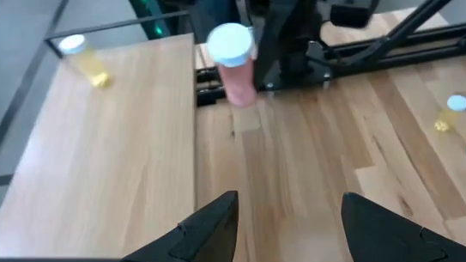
On the screen, to get to the white cap near <458, 102>, which vertical direction does the bottle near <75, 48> need to take?
Down
In this view, are the fingertips located to the left of the white cap near <458, 102>? (yes/no)
Yes
Answer left or right: which side of the bottle is the hand on in the photo?
Right
